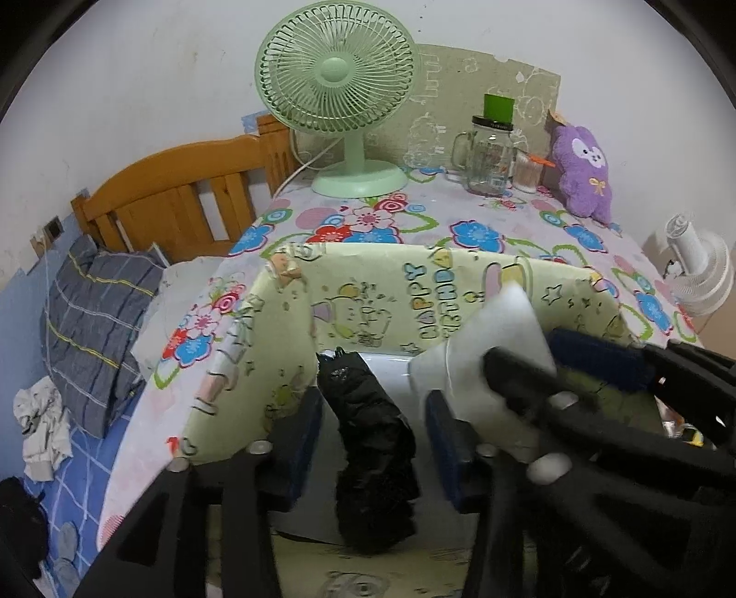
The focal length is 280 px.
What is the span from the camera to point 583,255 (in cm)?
31.6

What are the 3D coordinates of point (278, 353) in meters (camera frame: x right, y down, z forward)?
(-0.048, 0.016, 0.140)

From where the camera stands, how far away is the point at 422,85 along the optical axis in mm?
403

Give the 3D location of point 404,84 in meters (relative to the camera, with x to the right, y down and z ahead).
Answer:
(0.044, -0.314, 0.275)

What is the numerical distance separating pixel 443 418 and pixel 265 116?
618 mm

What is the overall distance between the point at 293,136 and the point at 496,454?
633 mm

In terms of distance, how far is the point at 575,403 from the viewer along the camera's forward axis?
0.061 m

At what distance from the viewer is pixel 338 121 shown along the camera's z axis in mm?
310

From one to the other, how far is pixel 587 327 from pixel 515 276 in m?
0.057

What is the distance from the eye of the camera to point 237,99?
1.378 ft

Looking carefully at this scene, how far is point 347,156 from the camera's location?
0.427 metres

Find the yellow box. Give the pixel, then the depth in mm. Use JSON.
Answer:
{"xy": [258, 368], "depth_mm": 121}

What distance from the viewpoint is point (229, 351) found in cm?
10.3

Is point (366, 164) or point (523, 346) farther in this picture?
point (366, 164)

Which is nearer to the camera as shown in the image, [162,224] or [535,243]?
[535,243]

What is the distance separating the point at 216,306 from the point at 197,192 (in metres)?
0.544

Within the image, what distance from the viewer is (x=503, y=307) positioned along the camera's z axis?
0.122m

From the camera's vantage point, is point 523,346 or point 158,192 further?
point 158,192
